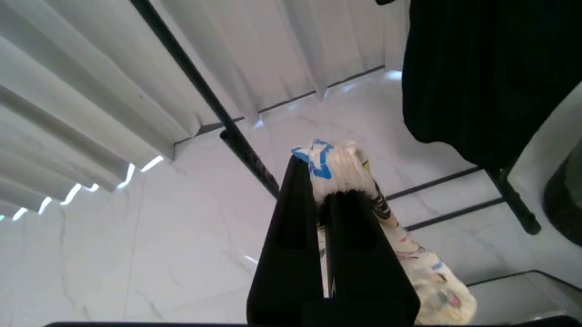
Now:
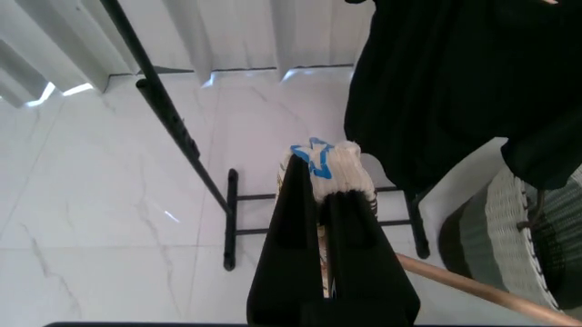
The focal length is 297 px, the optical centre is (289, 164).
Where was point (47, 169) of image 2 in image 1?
[146, 238]
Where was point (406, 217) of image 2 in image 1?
[498, 195]
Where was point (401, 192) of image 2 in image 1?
[482, 171]
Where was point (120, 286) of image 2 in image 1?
out of view
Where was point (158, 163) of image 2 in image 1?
[235, 208]
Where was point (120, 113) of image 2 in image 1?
[191, 173]
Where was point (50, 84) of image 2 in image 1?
[131, 165]
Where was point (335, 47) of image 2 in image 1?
[366, 54]
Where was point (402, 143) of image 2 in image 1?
[473, 117]
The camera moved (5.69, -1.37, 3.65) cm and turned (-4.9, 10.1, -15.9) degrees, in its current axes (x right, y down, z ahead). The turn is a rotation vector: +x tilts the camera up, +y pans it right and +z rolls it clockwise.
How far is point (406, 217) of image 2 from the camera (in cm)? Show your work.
In image 1: (498, 195)
Lens distortion: small
Without the rotation = (498, 195) rotated by (4.9, -10.1, 15.9) degrees = (415, 211)
Parallax in x = 415 - 406 = 9 px, too small to triangulate
Depth ≈ 116.0 cm
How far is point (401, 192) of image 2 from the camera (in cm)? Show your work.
In image 1: (482, 171)
Lens distortion: small
Without the rotation = (482, 171) rotated by (4.9, -10.1, 15.9) degrees = (410, 187)
Parallax in x = 410 - 401 = 9 px, too small to triangulate
Depth ≈ 120.6 cm
